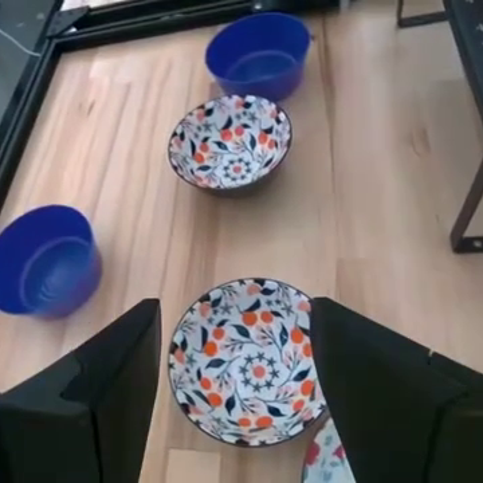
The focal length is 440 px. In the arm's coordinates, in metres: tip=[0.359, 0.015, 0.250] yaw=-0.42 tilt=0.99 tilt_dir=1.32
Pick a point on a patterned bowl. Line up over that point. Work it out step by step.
Patterned bowl: at (325, 463)
Where the gripper would land: (299, 458)
Offset right in the picture ≈ 0.016 m
Offset up in the picture ≈ -0.001 m
Picture right, in the arm's axes = (cos(yaw), sin(yaw)) = (cos(-0.42), sin(-0.42)) = (0.913, -0.408)
Picture up, in the arm's axes = (-sin(yaw), cos(yaw)) = (0.408, 0.913)
Move = offset right × picture right + offset up × picture up = 0.016 × (0.913, -0.408) + (-0.001) × (0.408, 0.913) = (0.014, -0.007) m
Goal = tip + move = (0.359, 0.015) + (0.014, -0.007) = (0.373, 0.008) m
Distance to move = √(0.014² + (-0.007)²) = 0.016 m
Lined up already (within 0.02 m)? 0.016 < 0.02, so yes
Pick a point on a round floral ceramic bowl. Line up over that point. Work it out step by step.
Round floral ceramic bowl: at (242, 364)
Where the gripper would land: (299, 458)
Offset right in the picture ≈ -0.038 m
Offset up in the picture ≈ 0.077 m
Picture right, in the arm's axes = (cos(yaw), sin(yaw)) = (cos(-0.42), sin(-0.42)) = (0.913, -0.408)
Picture up, in the arm's axes = (-sin(yaw), cos(yaw)) = (0.408, 0.913)
Move = offset right × picture right + offset up × picture up = -0.038 × (0.913, -0.408) + 0.077 × (0.408, 0.913) = (-0.003, 0.086) m
Goal = tip + move = (0.359, 0.015) + (-0.003, 0.086) = (0.356, 0.101) m
Distance to move = √((-0.003)² + 0.086²) = 0.086 m
Lined up already (within 0.02 m)? 0.086 ≥ 0.02, so no
